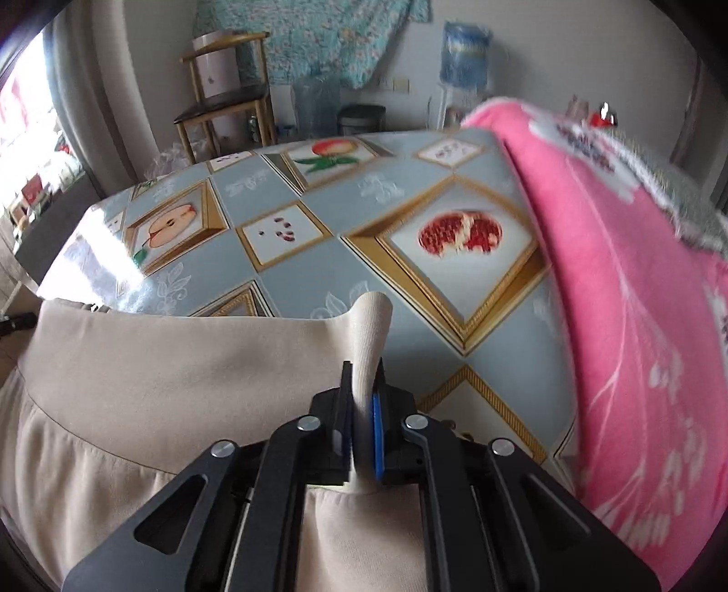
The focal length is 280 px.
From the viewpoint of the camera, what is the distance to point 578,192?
208 mm

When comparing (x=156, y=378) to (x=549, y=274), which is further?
(x=549, y=274)

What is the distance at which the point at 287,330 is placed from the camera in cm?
14.0

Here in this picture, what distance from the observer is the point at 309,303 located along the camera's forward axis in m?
0.19

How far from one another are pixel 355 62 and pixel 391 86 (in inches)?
10.15

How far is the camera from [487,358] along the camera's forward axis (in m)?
0.14

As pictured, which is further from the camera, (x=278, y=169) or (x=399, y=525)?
(x=278, y=169)

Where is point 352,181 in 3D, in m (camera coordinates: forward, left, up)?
(0.272, 0.009, 0.125)

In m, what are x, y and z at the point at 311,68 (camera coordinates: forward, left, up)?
(1.151, 0.278, 1.310)

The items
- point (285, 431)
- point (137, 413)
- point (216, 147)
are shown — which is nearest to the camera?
point (285, 431)

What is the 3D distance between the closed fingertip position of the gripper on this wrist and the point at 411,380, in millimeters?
28

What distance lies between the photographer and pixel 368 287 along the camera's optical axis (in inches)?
7.44

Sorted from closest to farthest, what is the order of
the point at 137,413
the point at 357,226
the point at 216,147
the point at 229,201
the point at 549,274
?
the point at 137,413 < the point at 549,274 < the point at 357,226 < the point at 229,201 < the point at 216,147

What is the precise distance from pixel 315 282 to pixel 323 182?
0.14 metres

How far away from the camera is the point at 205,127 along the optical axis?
1.09 metres

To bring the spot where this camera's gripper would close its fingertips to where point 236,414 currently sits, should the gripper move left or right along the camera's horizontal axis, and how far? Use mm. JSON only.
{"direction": "left", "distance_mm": 60}

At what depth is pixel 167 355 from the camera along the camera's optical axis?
0.418 ft

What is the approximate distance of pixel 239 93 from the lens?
903 millimetres

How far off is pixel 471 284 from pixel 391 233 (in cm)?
7.9

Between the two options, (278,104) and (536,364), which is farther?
(278,104)

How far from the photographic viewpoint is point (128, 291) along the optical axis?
201 millimetres

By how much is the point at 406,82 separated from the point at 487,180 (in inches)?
59.79

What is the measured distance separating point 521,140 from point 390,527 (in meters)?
0.42

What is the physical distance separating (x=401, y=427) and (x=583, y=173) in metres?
0.35

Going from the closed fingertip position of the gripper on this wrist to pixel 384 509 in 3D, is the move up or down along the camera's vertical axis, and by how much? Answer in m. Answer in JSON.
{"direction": "down", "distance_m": 0.044}

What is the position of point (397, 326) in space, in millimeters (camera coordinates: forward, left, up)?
(165, -21, -15)

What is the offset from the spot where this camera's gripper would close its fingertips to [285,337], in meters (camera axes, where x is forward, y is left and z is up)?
(0.009, 0.040, 0.018)
